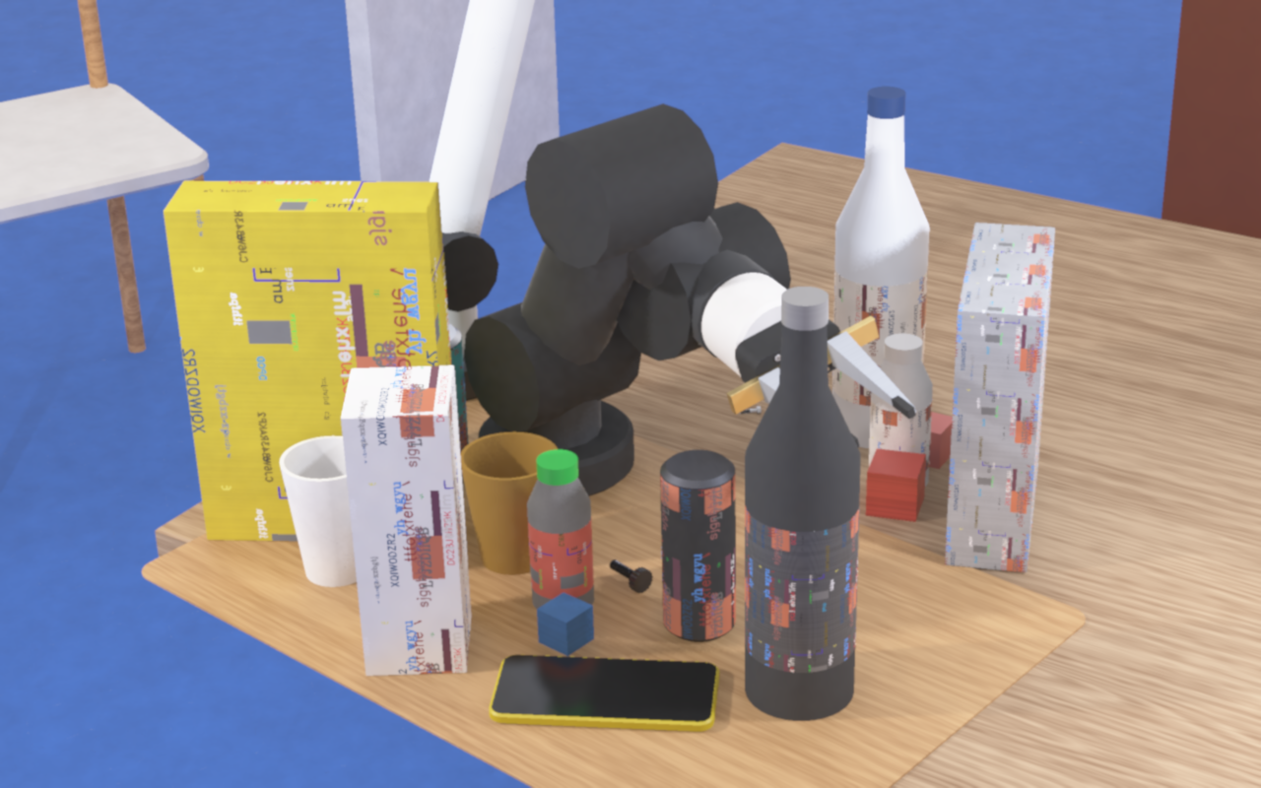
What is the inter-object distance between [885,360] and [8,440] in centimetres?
196.9

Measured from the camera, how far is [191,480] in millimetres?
3174

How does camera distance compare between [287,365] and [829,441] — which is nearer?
[829,441]

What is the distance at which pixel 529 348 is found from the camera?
1.68 metres

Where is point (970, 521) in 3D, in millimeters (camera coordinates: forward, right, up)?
(1613, 256, -96)

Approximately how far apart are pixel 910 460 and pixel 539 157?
38.8 cm

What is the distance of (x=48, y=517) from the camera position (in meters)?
3.09

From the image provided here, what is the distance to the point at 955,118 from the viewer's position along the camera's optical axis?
4.46 metres

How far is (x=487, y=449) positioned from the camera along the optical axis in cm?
165.0

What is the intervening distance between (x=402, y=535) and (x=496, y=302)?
2.25 metres

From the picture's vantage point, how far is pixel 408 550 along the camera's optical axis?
147.6 cm

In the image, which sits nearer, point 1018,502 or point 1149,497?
point 1018,502

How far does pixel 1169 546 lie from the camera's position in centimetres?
165.6

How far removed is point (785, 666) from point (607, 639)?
16.5cm

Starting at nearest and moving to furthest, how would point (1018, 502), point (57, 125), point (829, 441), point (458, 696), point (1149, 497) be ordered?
point (829, 441), point (458, 696), point (1018, 502), point (1149, 497), point (57, 125)

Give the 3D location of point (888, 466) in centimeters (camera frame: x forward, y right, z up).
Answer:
(169.6, 20.3, -5.7)

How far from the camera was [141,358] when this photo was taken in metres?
3.54
